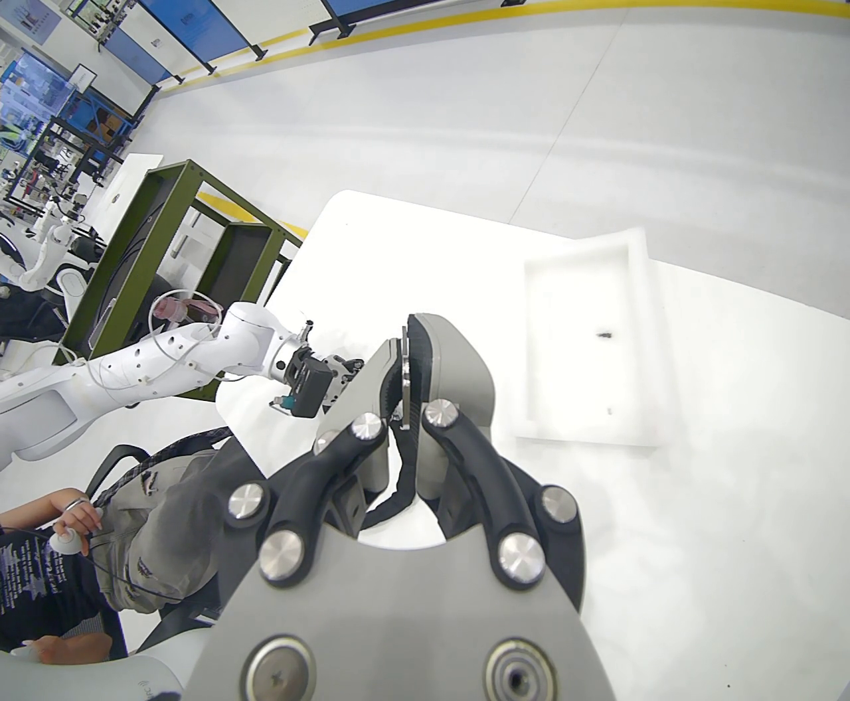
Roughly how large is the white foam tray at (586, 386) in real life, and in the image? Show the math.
Actual size ≈ 25.2 cm
Opposite edges: (593, 442), (605, 235)
Apparent size = √((605 - 593)² + (442 - 235)²) = 207 px
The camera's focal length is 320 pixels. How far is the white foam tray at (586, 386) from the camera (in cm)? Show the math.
Depth = focal length × actual size / apparent size = 320 × 25.2 / 207 = 39.0 cm
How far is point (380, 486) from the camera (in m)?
0.091
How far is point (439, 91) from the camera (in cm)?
163.0
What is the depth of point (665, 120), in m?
1.026
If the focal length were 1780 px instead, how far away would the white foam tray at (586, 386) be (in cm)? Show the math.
Depth = focal length × actual size / apparent size = 1780 × 25.2 / 207 = 216.7 cm
